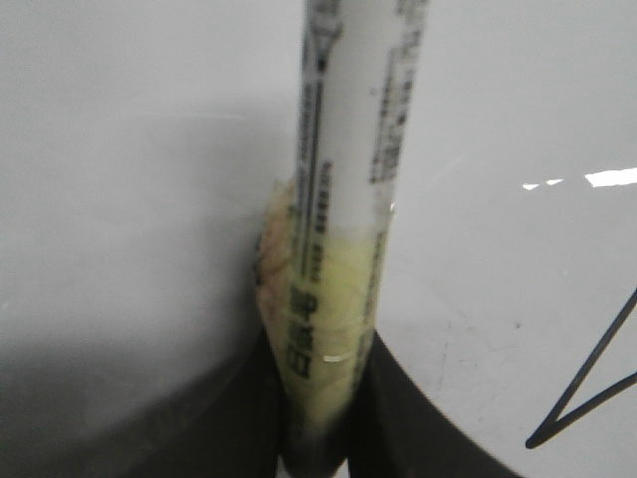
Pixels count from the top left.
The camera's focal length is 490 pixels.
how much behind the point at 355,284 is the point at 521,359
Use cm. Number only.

4.5

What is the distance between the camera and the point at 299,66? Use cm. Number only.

10.4

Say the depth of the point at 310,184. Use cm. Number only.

7.8

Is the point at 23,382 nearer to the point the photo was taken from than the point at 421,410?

no

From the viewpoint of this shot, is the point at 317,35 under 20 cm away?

yes

